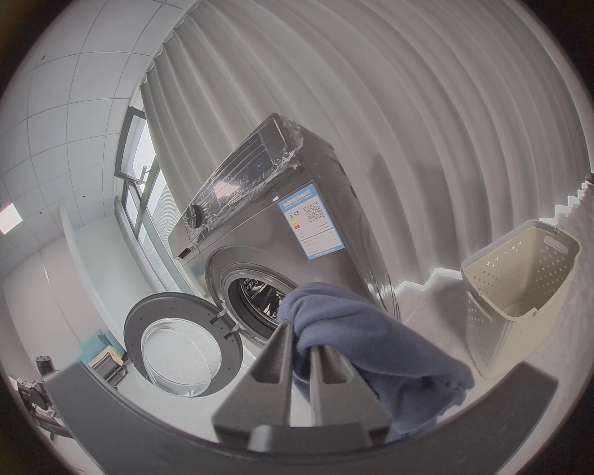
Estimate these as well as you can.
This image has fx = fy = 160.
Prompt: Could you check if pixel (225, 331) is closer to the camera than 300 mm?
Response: Nope.

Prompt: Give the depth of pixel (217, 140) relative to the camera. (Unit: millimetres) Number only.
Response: 821

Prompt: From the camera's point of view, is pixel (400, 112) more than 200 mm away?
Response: Yep.

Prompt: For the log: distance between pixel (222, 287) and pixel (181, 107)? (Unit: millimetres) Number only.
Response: 1330

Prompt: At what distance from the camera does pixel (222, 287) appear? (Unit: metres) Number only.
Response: 0.451

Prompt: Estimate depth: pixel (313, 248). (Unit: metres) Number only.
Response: 0.264

